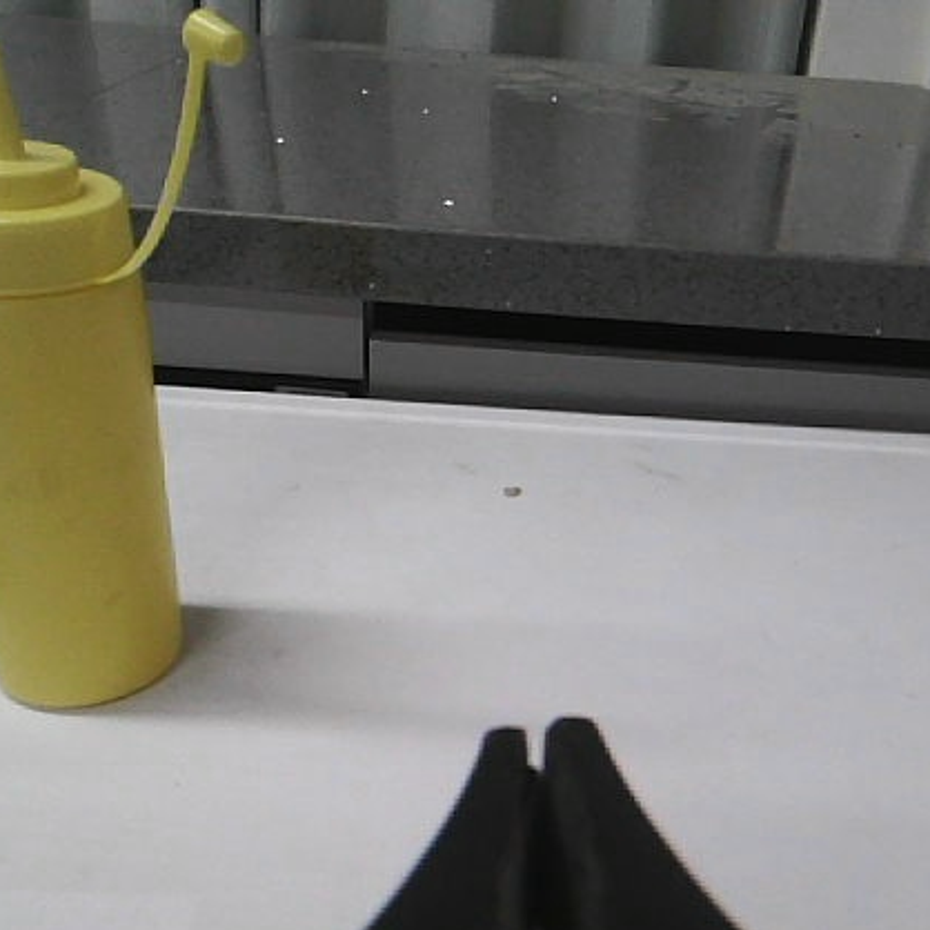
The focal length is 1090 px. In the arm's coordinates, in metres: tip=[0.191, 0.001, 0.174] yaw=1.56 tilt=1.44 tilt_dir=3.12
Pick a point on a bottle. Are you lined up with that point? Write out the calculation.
Bottle: pixel (45, 426)
Spot straight below the gripper: below the image
Gap right in the image ≈ -0.142 m
Gap up in the image ≈ 0.198 m
Image right, in the arm's axes = (cos(yaw), sin(yaw)) = (cos(1.56), sin(1.56)) = (0.011, 1.000)
Image up, in the arm's axes = (-sin(yaw), cos(yaw)) = (-1.000, 0.011)
Move = gap right × image right + gap up × image up = -0.142 × (0.011, 1.000) + 0.198 × (-1.000, 0.011) = (-0.200, -0.140) m
Target = tip + move = (0.191, 0.001) + (-0.200, -0.140) = (-0.009, -0.139) m
Length of the move = √((-0.200)² + (-0.140)²) = 0.244 m
Lined up (within 0.02 m)? 0.244 ≥ 0.02, so no
